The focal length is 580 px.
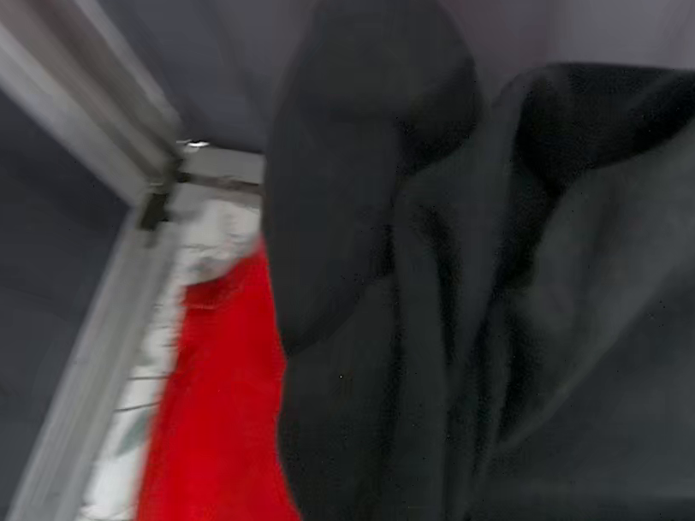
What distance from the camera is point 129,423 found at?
1.175 ft

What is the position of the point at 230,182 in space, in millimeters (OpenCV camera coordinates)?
(-83, -55, 420)

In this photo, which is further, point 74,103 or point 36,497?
point 36,497

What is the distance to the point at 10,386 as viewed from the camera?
38.1 centimetres

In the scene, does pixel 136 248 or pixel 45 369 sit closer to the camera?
pixel 45 369

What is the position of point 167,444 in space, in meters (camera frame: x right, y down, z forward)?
(-0.087, 0.082, 0.305)

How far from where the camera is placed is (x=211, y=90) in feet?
1.20

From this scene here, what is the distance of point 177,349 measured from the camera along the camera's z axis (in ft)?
1.13

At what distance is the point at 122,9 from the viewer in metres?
0.31

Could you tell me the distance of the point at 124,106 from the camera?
0.38m

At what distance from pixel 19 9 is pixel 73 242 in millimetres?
155

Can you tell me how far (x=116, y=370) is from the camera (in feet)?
1.29

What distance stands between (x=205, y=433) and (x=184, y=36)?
7.80 inches

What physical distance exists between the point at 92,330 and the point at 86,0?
0.22 metres

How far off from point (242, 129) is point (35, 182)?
131 mm

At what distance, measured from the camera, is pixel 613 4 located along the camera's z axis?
0.22 m

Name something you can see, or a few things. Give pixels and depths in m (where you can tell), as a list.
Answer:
- red t-shirt (209, 457): 0.291 m
- black t-shirt (584, 411)
